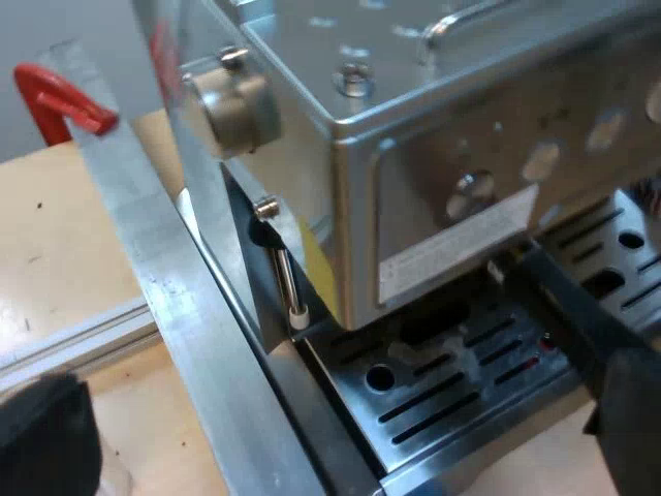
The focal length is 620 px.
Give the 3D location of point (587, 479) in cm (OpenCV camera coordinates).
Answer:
(16.7, 14.6, 42.5)

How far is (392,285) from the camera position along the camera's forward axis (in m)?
0.228

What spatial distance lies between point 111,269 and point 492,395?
1.102 ft

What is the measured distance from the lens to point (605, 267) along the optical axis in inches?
17.97

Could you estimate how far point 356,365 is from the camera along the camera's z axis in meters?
0.417

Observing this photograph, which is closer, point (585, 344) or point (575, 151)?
point (575, 151)

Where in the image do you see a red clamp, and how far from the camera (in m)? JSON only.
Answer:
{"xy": [62, 97], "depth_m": 0.581}

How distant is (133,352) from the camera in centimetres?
49.0

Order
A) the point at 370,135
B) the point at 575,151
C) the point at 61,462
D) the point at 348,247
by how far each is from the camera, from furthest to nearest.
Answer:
1. the point at 575,151
2. the point at 348,247
3. the point at 370,135
4. the point at 61,462

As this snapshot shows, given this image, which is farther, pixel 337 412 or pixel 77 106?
pixel 77 106

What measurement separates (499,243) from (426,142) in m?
0.085

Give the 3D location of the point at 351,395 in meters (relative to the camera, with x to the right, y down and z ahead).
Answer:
(0.008, 0.085, 0.404)

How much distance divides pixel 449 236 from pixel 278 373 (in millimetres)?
230

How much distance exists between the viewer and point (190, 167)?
0.401 metres

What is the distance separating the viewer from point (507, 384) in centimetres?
40.7

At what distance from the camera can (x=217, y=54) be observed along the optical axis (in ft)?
0.718

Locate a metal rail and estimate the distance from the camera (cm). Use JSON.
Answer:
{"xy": [176, 301], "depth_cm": 46.1}

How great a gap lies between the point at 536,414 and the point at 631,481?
0.300 metres

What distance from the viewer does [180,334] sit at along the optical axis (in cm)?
44.4
